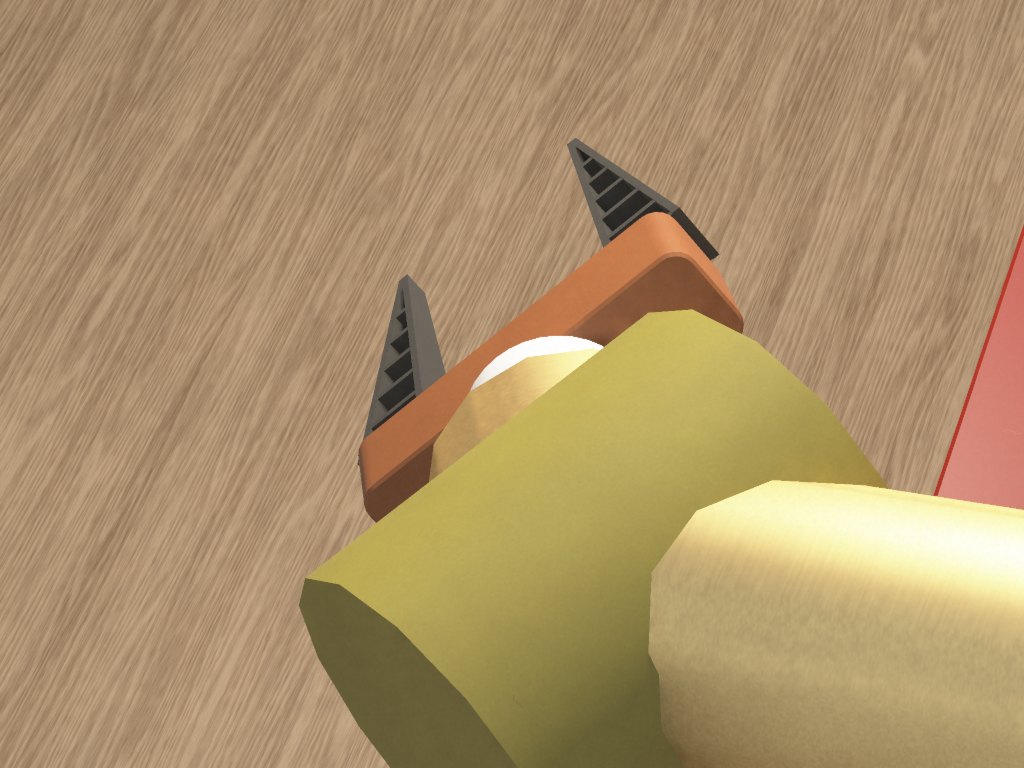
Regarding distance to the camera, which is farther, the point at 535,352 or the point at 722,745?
the point at 535,352

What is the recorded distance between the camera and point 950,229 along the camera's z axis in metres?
2.338

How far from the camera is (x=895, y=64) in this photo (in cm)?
244.4

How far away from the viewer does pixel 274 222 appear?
2.348 metres

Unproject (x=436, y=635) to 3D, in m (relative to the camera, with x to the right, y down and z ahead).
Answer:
(-0.017, 0.056, 0.547)

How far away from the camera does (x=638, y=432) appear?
57.4cm

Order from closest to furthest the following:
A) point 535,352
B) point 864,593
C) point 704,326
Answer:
point 864,593, point 704,326, point 535,352

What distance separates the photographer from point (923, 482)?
7.195ft

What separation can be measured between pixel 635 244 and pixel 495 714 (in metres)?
0.208

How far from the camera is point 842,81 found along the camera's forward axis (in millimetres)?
2433

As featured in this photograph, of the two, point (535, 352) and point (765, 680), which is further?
point (535, 352)

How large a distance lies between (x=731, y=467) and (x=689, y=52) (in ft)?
6.305

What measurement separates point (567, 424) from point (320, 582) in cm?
6.9

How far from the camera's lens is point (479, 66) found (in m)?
2.447

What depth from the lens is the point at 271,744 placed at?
2065 millimetres

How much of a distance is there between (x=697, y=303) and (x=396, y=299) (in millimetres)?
175

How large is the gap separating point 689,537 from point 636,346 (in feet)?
0.206

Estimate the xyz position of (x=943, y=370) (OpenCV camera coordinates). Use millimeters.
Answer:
(397, -12, 2255)

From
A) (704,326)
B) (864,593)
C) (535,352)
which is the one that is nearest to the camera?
(864,593)

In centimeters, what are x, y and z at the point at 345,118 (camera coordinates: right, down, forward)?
(-16.4, -26.1, 241.4)

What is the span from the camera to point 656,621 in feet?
1.816

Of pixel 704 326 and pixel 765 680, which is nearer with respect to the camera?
pixel 765 680

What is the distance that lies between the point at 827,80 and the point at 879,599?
1.952 metres
